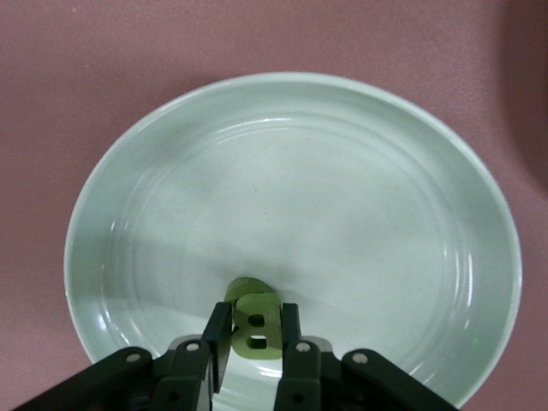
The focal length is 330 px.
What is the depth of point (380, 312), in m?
0.171
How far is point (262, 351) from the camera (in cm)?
15.5
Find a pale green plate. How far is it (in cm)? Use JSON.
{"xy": [312, 184], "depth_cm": 15.0}
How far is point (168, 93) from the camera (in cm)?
14.4
